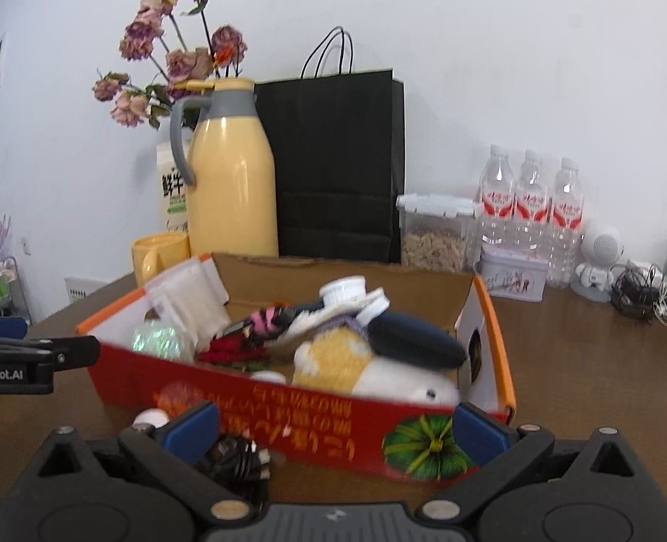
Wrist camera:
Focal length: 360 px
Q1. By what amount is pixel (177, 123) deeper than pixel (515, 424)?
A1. How much farther pixel (177, 123) is than pixel (515, 424) from the camera: 17.4cm.

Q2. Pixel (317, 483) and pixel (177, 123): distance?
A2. Pixel (317, 483) and pixel (177, 123) sit about 44.6cm from each other.

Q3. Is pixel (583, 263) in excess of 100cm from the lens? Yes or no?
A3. No.

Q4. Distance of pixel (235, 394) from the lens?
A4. The camera sees pixel (235, 394) at a depth of 20.5cm.

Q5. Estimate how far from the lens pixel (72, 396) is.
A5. The camera depth at pixel (72, 396) is 26.6cm.

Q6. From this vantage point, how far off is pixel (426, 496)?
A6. Pixel (426, 496) sits 18.5cm from the camera.

